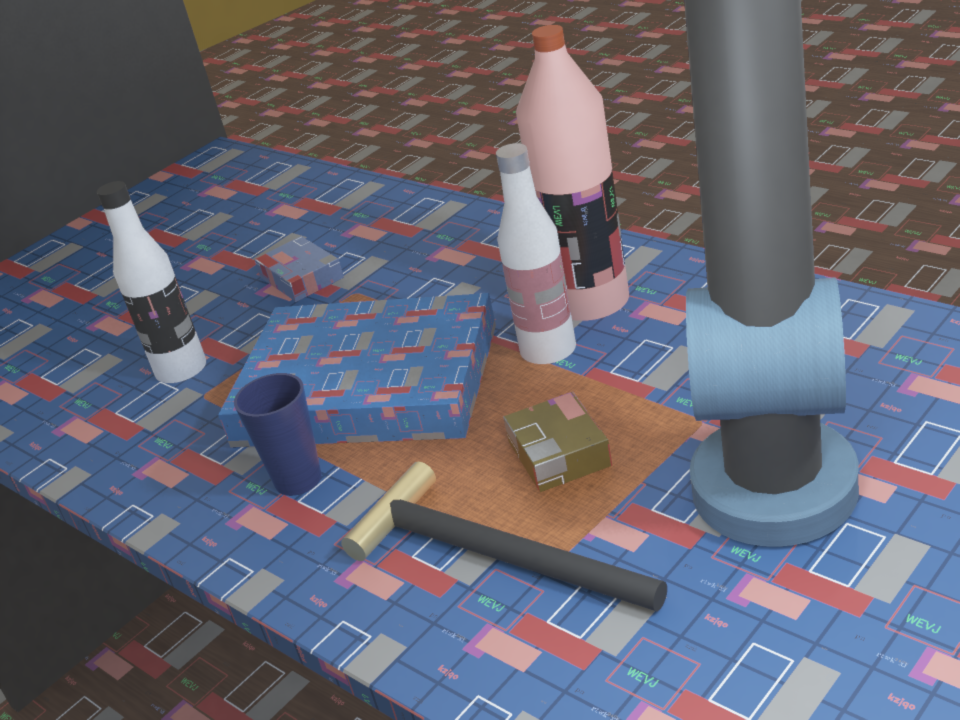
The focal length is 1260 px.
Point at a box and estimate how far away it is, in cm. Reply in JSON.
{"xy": [376, 366], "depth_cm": 128.4}
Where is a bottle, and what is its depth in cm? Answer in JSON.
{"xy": [574, 175], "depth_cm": 126.5}
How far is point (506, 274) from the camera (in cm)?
126.8
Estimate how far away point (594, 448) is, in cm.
114.0
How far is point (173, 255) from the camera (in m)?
1.672
